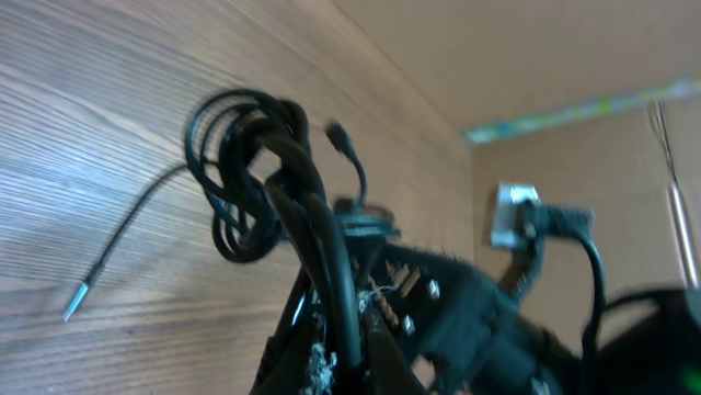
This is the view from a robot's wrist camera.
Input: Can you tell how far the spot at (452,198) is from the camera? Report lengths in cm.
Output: 92.4 centimetres
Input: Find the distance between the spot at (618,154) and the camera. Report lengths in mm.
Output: 824 millimetres
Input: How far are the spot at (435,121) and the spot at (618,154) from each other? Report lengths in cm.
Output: 42.9 centimetres
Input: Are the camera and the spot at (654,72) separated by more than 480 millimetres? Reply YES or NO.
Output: YES
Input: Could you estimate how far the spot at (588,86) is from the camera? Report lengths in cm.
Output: 81.1 centimetres
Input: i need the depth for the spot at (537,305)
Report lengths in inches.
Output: 33.2 inches
